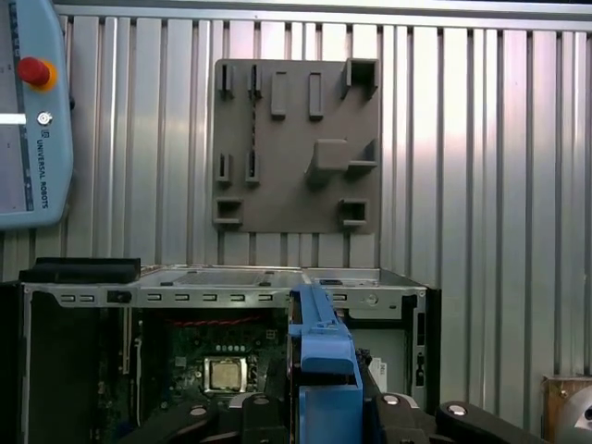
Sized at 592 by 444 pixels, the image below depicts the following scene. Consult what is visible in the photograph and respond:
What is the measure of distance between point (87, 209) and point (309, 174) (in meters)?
0.28

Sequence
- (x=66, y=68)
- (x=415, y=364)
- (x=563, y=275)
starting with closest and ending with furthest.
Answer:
(x=415, y=364) < (x=66, y=68) < (x=563, y=275)

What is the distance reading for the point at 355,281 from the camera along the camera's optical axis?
442 mm

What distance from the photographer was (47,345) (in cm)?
32.2

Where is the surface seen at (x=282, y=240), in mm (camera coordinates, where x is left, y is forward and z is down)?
(17, 463, 19)

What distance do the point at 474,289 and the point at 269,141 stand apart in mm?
323

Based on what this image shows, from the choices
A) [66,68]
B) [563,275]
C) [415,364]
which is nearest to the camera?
[415,364]

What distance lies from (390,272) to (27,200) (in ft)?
1.42

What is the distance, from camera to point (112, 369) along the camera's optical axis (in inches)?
17.22

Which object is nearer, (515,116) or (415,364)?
(415,364)

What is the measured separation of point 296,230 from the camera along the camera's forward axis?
45.9cm

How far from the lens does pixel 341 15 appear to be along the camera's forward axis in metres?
0.47

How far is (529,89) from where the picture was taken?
476 millimetres

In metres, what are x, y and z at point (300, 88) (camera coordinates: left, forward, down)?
(-0.005, 0.456, -0.172)

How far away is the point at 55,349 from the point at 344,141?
0.33 metres

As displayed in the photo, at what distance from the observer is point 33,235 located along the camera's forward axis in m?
0.46

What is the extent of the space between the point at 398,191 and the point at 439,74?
16.3 centimetres

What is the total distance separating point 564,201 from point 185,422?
0.54 metres

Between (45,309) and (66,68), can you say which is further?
(66,68)

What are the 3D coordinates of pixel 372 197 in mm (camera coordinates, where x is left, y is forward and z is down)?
(-96, 464, -36)

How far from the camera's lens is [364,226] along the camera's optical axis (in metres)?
0.46

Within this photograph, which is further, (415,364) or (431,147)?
(431,147)

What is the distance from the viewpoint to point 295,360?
13.6 centimetres
